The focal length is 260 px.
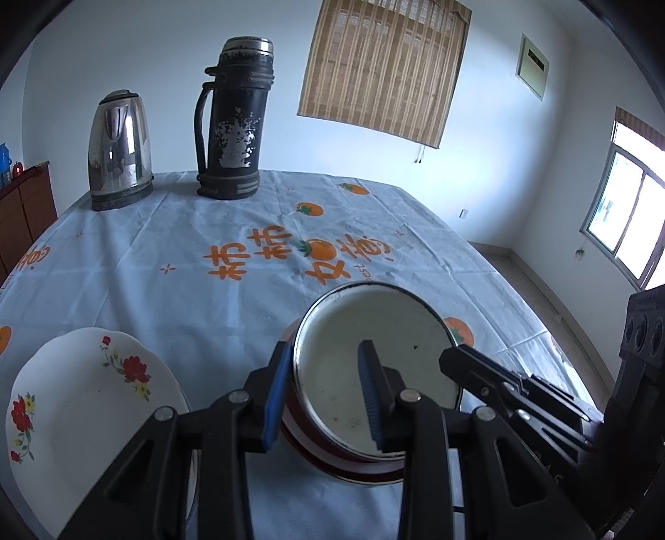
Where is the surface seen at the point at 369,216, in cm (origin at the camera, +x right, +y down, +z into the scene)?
(9.3, -14.2, 51.4)

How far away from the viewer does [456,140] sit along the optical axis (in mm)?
1722

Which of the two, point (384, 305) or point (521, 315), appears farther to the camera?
point (521, 315)

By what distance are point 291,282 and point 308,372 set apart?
0.576 feet

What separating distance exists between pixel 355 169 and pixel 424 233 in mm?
1484

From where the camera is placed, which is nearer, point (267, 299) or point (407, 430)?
point (407, 430)

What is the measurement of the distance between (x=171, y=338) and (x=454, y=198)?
250.0 centimetres

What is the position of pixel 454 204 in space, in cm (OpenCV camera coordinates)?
(124.9, -77.4, 214.2)

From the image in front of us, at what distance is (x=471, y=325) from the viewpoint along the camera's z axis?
0.993 feet

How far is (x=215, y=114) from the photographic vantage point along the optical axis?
1.159 ft

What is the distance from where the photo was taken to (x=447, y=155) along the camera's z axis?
1807 millimetres

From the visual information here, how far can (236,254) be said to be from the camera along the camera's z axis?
0.321m

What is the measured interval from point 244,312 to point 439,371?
18.8 centimetres

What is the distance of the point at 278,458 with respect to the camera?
0.146m

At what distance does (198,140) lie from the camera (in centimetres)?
39.8

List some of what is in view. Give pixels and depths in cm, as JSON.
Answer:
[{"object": "bowl", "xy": [334, 374], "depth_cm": 14.2}]

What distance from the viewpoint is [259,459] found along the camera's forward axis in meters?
0.143

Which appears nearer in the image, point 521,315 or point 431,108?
point 521,315
